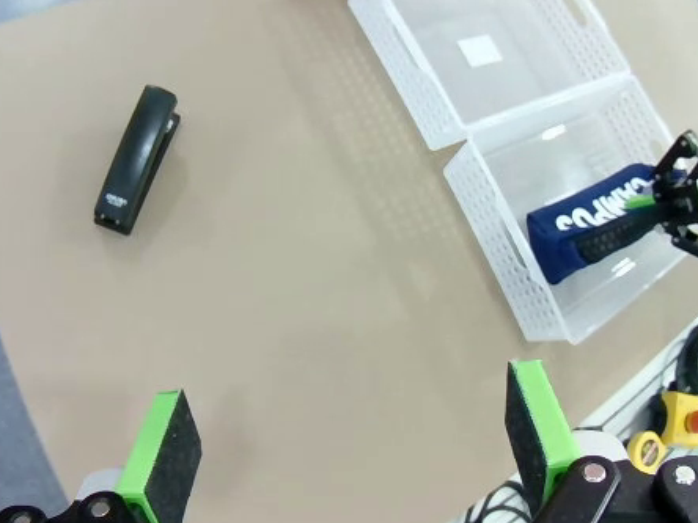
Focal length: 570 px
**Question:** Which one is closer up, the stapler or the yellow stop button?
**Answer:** the stapler

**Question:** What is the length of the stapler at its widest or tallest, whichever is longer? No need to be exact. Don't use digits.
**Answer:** twelve centimetres

